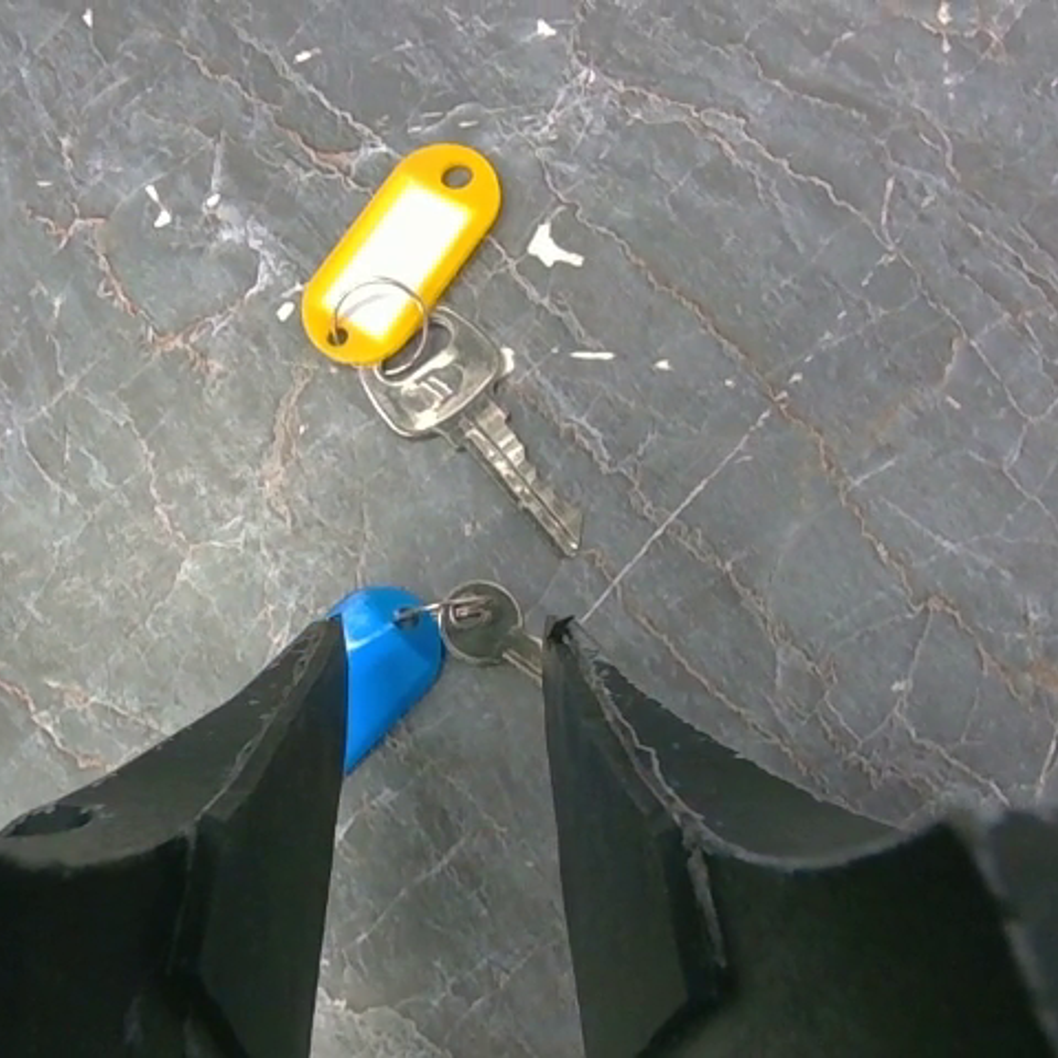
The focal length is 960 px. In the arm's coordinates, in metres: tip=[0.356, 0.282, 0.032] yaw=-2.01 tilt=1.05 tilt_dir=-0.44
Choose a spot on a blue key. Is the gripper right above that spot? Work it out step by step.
Blue key: pixel (380, 660)
Going straight down, the gripper lands at: (445, 645)
Offset right in the image ≈ -0.011 m
Offset up in the image ≈ -0.002 m
Image right, in the arm's axes = (cos(yaw), sin(yaw)) = (cos(-2.01), sin(-2.01)) = (-0.425, -0.905)
Image up, in the arm's axes = (-sin(yaw), cos(yaw)) = (0.905, -0.425)
Move = offset right × image right + offset up × image up = -0.011 × (-0.425, -0.905) + (-0.002) × (0.905, -0.425) = (0.003, 0.011) m
Goal = tip + move = (0.356, 0.282) + (0.003, 0.011) = (0.359, 0.293) m
Length of the move = √(0.003² + 0.011²) = 0.011 m
Lined up (within 0.02 m)? 0.011 < 0.02, so yes
